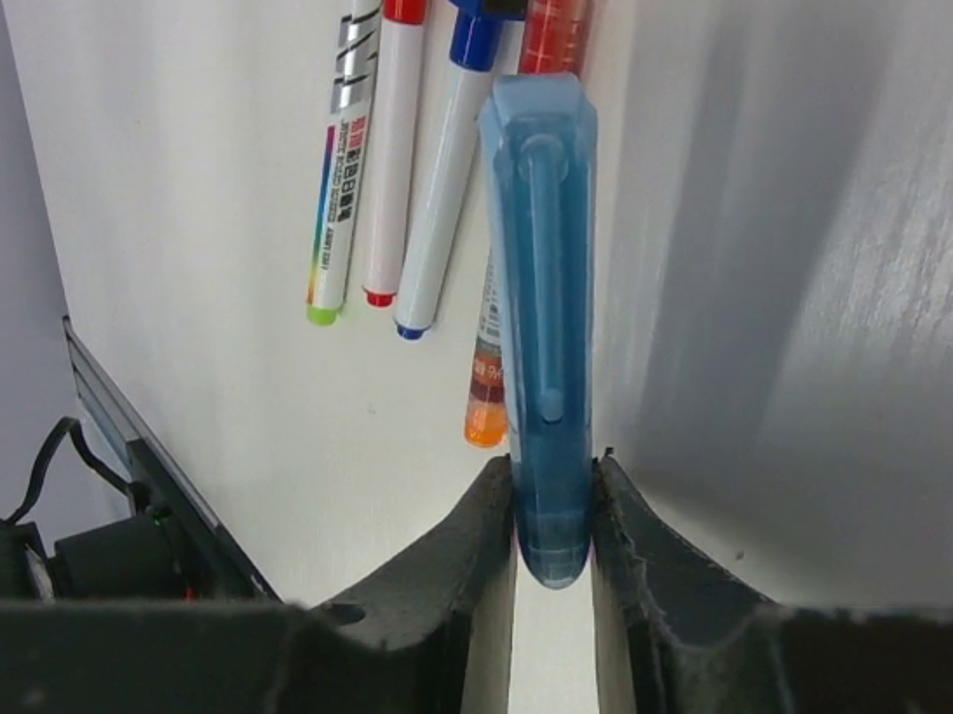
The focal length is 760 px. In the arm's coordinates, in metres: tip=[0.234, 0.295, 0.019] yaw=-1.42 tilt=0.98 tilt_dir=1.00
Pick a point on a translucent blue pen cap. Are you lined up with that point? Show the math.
Translucent blue pen cap: at (544, 296)
Where the gripper would land if it went straight down: (595, 454)
Offset right in the picture ≈ 0.031 m, ignoring height (the point only appears left of the landing spot because of the viewpoint)
Offset up in the picture ≈ 0.042 m
Picture right, in the arm's axes = (cos(yaw), sin(yaw)) = (cos(-1.42), sin(-1.42)) = (0.150, -0.989)
Picture up, in the arm's axes = (-sin(yaw), cos(yaw)) = (0.989, 0.150)
Move = offset right × picture right + offset up × picture up = 0.031 × (0.150, -0.989) + 0.042 × (0.989, 0.150) = (0.046, -0.024) m
Target = tip + move = (0.234, 0.295) + (0.046, -0.024) = (0.280, 0.271) m
Distance to move = √(0.046² + (-0.024)²) = 0.052 m
Lined up (within 0.02 m)? 0.052 ≥ 0.02, so no
